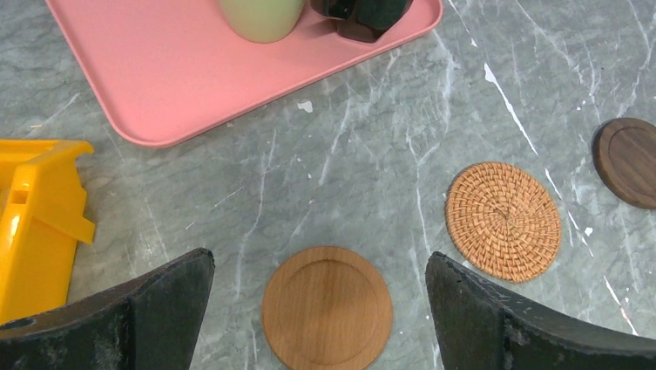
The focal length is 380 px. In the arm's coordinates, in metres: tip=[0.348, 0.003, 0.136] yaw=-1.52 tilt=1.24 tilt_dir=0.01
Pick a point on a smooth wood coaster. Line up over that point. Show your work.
Smooth wood coaster: pixel (327, 312)
Going straight down, the gripper lands at: (302, 295)
Error right in the picture ≈ 0.017 m
Error up in the picture ≈ -0.011 m
Picture right, in the arm's axes = (cos(yaw), sin(yaw)) = (cos(-1.52), sin(-1.52)) = (0.051, -0.999)
Picture up, in the arm's axes = (-sin(yaw), cos(yaw)) = (0.999, 0.051)
Move = error right * picture right + error up * picture up = 0.017 * (0.051, -0.999) + (-0.011) * (0.999, 0.051) = (-0.010, -0.018) m
Goal = tip + move = (0.348, 0.003) + (-0.010, -0.018) = (0.338, -0.015) m
Distance to move = sqrt((-0.010)^2 + (-0.018)^2) = 0.021 m
Lined up to begin with (within 0.02 m)? 0.021 >= 0.02, so no
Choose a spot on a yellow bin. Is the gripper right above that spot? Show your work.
Yellow bin: pixel (26, 217)
Going straight down, the gripper lands at: (302, 295)
Error right in the picture ≈ -0.139 m
Error up in the picture ≈ 0.023 m
Picture right, in the arm's axes = (cos(yaw), sin(yaw)) = (cos(-1.52), sin(-1.52)) = (0.051, -0.999)
Picture up, in the arm's axes = (-sin(yaw), cos(yaw)) = (0.999, 0.051)
Move = error right * picture right + error up * picture up = -0.139 * (0.051, -0.999) + 0.023 * (0.999, 0.051) = (0.016, 0.140) m
Goal = tip + move = (0.348, 0.003) + (0.016, 0.140) = (0.364, 0.143) m
Distance to move = sqrt(0.016^2 + 0.140^2) = 0.141 m
Lined up (within 0.02 m)? 0.141 >= 0.02, so no
